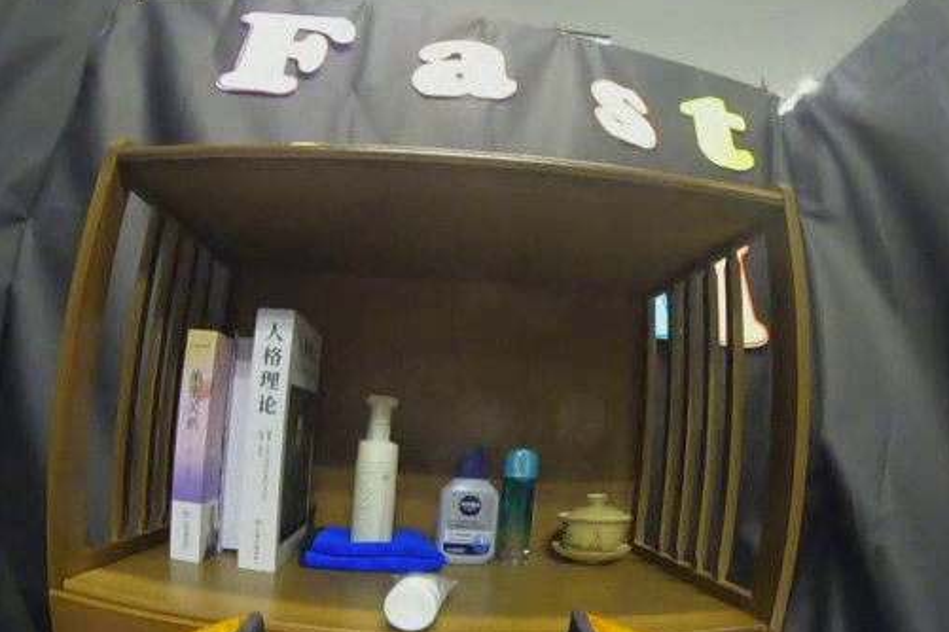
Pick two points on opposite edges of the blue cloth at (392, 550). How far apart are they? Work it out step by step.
True size ~ 12.8 cm
Edges: (308, 547), (442, 553)
Size in the image = sqrt((442 - 308)**2 + (553 - 547)**2) = 134 px
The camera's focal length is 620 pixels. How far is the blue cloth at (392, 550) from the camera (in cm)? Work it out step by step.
Distance from the camera = focal length * true size / size in the image = 620 * 12.8 / 134 = 59.2 cm
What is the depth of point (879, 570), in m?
0.873
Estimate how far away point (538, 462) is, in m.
0.750
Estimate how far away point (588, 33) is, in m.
1.576
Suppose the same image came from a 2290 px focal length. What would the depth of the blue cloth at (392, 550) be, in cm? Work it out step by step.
Distance from the camera = focal length * true size / size in the image = 2290 * 12.8 / 134 = 218.7 cm
